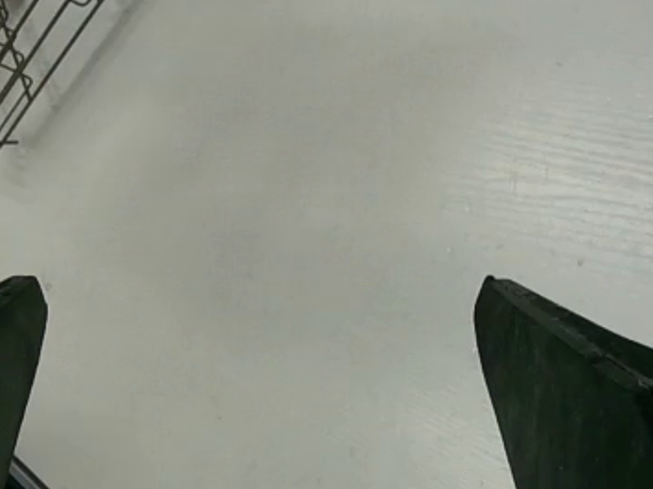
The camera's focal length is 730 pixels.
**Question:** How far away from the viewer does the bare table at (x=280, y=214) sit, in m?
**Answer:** 0.424 m

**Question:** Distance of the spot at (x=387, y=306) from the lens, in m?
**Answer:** 0.376 m

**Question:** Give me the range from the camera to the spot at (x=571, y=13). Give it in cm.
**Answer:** 33.1 cm

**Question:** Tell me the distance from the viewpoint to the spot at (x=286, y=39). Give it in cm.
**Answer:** 43.4 cm

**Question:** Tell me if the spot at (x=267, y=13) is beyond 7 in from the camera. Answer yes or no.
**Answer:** yes

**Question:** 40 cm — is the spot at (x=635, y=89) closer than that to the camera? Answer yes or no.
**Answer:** yes

